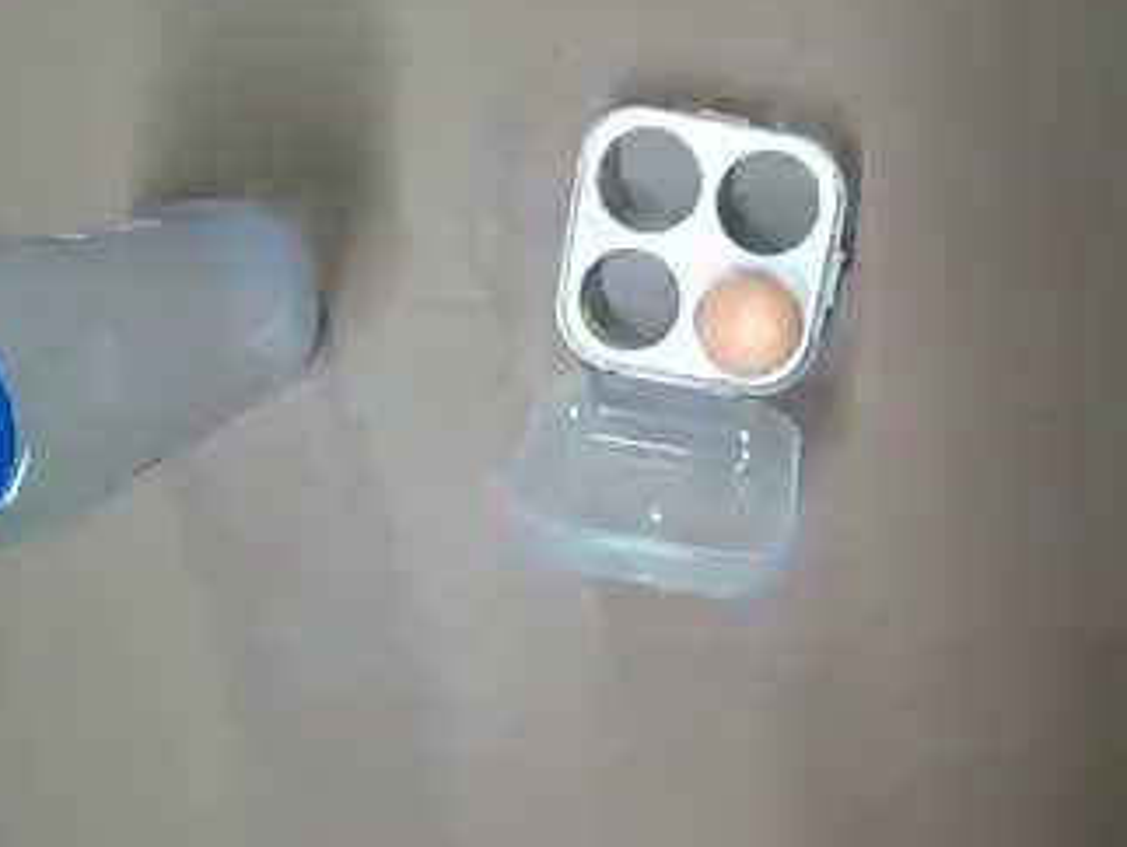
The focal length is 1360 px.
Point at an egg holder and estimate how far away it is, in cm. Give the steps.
Position in the image: (659, 463)
Endpoints: (559, 326), (799, 374)
Apparent size = sqrt((799 - 559)^2 + (374 - 326)^2) = 245 px
Real size: about 9.8 cm
Depth = focal length * real size / apparent size = 1360 * 9.8 / 245 = 54.4 cm
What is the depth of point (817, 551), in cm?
59.8
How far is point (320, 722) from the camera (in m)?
0.63
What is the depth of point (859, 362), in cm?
57.3
